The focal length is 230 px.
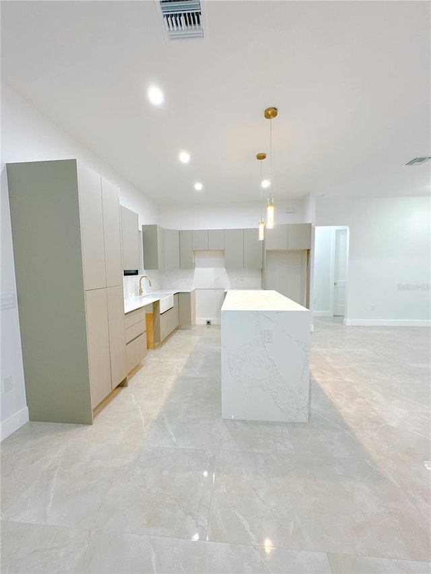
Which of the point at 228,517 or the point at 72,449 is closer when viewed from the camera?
the point at 228,517

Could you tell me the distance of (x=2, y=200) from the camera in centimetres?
190

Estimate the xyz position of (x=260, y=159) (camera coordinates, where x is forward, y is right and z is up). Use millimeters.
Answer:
(3299, 636, 1807)

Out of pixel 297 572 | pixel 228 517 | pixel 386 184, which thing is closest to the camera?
pixel 297 572

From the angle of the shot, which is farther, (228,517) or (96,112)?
(96,112)

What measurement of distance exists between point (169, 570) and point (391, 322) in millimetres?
6183

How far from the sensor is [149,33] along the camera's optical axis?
150 cm

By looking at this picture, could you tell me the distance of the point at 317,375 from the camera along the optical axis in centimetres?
301

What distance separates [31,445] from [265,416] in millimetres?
1927

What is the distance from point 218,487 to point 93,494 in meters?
0.76

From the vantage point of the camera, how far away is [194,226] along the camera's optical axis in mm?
5688

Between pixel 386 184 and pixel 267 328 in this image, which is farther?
pixel 386 184

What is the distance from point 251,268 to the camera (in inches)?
216

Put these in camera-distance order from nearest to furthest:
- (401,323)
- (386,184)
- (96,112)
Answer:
(96,112)
(386,184)
(401,323)

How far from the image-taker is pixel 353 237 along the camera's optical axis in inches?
213

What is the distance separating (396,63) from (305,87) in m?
0.64

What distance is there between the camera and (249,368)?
2.06 meters

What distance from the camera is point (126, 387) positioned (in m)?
2.74

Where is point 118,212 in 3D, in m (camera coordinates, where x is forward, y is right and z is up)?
(2.54, -1.06, 0.82)

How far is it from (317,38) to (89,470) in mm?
3283

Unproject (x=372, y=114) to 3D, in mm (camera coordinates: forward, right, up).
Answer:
(2318, 1562, 1720)

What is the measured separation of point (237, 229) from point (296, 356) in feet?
12.5

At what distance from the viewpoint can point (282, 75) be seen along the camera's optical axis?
1821 millimetres
